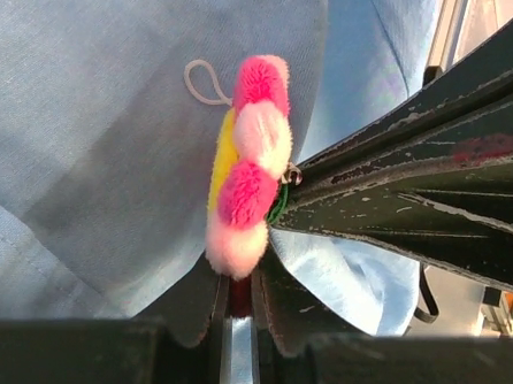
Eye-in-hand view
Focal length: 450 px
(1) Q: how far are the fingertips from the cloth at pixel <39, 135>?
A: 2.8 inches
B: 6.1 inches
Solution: A
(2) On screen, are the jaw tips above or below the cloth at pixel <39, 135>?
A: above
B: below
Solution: B
